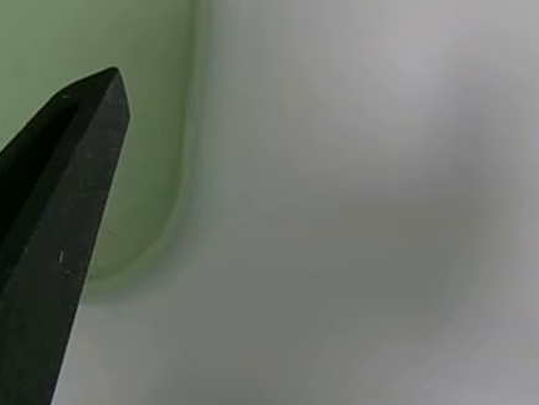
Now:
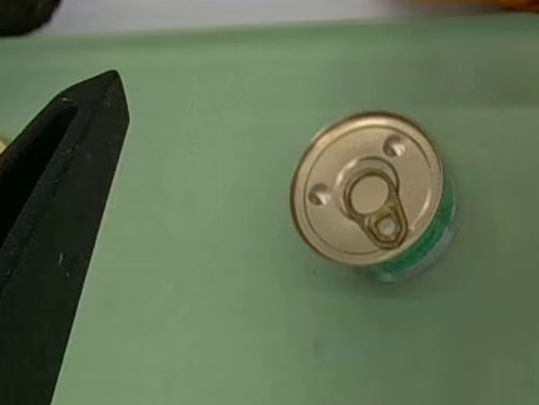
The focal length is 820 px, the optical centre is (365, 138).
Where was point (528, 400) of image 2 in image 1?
out of view
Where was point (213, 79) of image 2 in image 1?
out of view
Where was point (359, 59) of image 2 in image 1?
out of view
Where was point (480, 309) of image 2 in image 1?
out of view
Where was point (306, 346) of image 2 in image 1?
out of view
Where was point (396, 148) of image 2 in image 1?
out of view
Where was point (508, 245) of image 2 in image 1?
out of view
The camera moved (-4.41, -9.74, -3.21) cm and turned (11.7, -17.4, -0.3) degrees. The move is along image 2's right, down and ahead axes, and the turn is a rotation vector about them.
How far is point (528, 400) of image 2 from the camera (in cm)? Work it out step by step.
Match in image 1: out of view, so can't triangulate
Depth by eye ≈ 31.4 cm
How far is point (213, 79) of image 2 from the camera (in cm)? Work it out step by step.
Match in image 1: out of view, so can't triangulate
Depth by eye ≈ 43.4 cm
